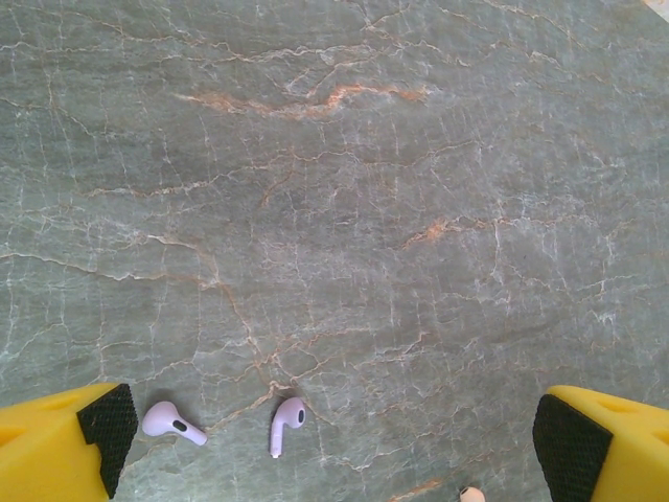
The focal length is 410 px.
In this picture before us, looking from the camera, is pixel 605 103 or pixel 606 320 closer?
pixel 606 320

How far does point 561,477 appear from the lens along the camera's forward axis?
8.2 cm

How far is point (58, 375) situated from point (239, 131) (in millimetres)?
153

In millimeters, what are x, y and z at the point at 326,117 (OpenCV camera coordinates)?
(-2, -86, 262)

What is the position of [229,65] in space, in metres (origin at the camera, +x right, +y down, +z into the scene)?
(-0.058, -0.108, 0.237)

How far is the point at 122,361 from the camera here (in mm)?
197

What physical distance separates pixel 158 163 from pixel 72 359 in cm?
10.3

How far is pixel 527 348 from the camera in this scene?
0.32 meters

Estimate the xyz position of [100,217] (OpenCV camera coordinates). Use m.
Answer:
(-0.112, -0.017, 0.200)

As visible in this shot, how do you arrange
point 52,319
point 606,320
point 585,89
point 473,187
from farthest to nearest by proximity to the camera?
1. point 585,89
2. point 606,320
3. point 473,187
4. point 52,319

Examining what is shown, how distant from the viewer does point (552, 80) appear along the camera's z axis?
14.66 inches

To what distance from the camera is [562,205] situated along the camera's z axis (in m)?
0.36

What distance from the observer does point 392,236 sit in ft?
0.90

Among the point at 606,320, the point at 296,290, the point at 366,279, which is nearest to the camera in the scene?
the point at 296,290

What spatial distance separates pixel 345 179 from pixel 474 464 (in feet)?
0.71

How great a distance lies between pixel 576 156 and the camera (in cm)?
37.5

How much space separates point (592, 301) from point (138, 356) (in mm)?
365

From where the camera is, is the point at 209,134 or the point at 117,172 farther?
the point at 209,134

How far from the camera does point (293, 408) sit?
8.65 inches

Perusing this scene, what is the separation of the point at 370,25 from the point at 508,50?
14.1 cm

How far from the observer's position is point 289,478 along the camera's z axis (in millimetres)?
226

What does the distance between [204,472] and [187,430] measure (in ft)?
0.10

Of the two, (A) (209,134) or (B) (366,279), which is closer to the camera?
(A) (209,134)
